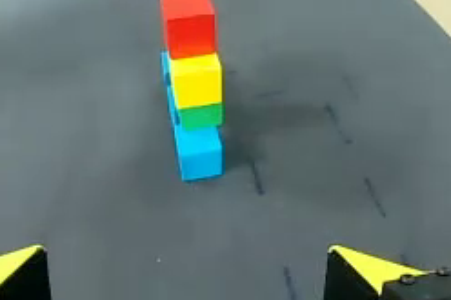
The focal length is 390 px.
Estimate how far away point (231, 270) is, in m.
0.23
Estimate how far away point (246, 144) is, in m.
0.30
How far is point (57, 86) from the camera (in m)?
0.37
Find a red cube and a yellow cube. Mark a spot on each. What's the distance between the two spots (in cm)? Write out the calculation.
Red cube: pixel (186, 8), depth ≈ 22.6 cm
Yellow cube: pixel (195, 75), depth ≈ 23.4 cm
Offset across the image ≈ 4.1 cm
Depth offset = 23.4 − 22.6 = 0.8 cm
Straight-line distance = √(offset across the image² + depth offset²) = √(4.1² + 0.8²) = 4.2 cm
